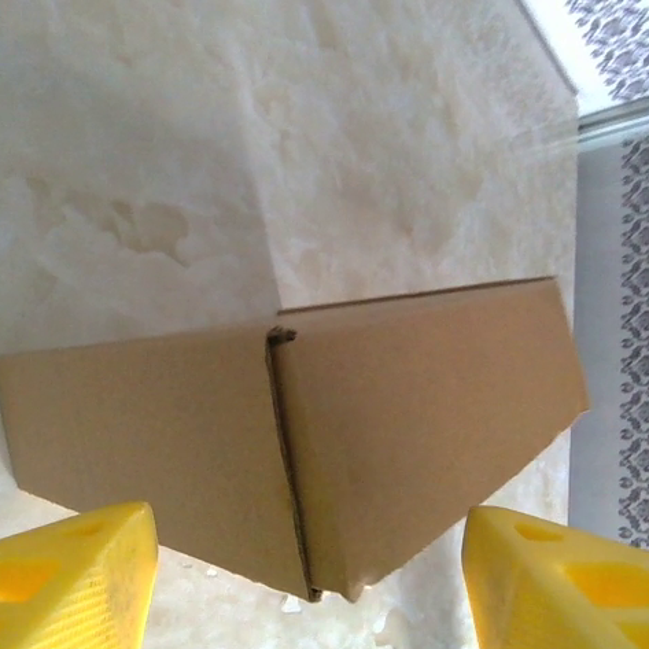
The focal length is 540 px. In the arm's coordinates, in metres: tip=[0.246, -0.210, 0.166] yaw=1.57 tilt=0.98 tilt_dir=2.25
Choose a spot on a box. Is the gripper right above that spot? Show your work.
Box: at (288, 439)
Going straight down, the gripper lands at: (258, 518)
Error right in the picture: about 0.002 m
Error up in the picture: about 0.015 m
Picture right, in the arm's axes = (cos(yaw), sin(yaw)) = (cos(1.57), sin(1.57)) = (0.001, 1.000)
Picture up, in the arm's axes = (-sin(yaw), cos(yaw)) = (-1.000, 0.001)
Move = error right * picture right + error up * picture up = 0.002 * (0.001, 1.000) + 0.015 * (-1.000, 0.001) = (-0.015, 0.002) m
New position = tip + move = (0.246, -0.210) + (-0.015, 0.002) = (0.231, -0.208) m
Distance to move = sqrt((-0.015)^2 + 0.002^2) = 0.015 m
Lined up (within 0.02 m)? 0.015 < 0.02, so yes
